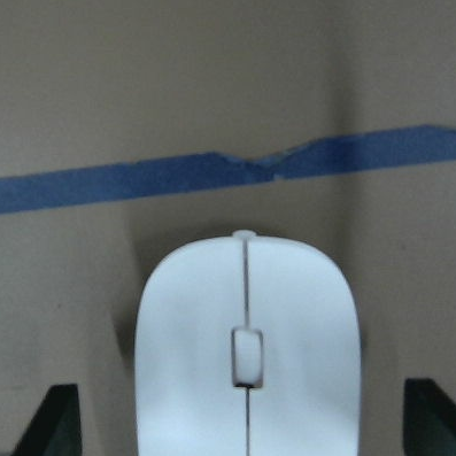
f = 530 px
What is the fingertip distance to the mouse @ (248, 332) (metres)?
0.038 m
